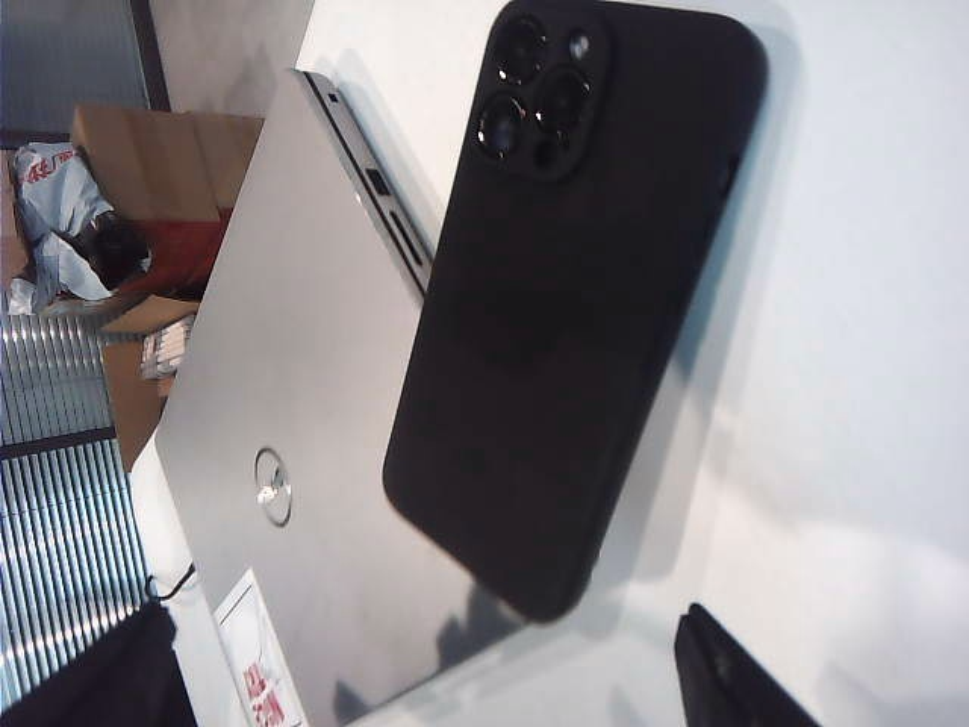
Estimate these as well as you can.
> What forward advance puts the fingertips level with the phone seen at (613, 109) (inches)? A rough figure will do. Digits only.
5
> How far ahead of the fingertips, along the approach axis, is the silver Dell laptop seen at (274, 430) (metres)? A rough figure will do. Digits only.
0.20
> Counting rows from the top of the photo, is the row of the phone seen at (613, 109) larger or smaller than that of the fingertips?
Smaller.
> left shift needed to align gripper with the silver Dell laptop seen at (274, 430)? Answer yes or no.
Yes.
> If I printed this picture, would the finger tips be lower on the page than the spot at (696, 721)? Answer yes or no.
No.
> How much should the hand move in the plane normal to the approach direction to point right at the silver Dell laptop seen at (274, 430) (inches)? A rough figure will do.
4 to the left, 5 down
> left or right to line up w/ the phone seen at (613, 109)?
right
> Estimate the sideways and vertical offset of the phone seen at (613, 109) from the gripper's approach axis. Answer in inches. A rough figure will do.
1 to the right, 2 up
